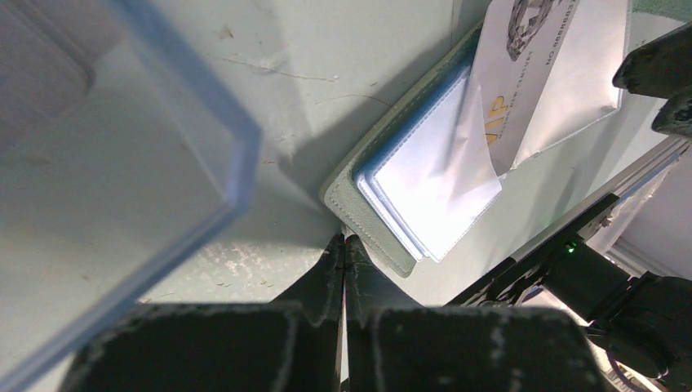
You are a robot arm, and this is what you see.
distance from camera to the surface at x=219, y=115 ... 0.09 m.
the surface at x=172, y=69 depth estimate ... 0.08 m.
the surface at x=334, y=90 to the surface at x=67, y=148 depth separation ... 0.03 m.
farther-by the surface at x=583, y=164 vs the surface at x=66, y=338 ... 0.18 m.
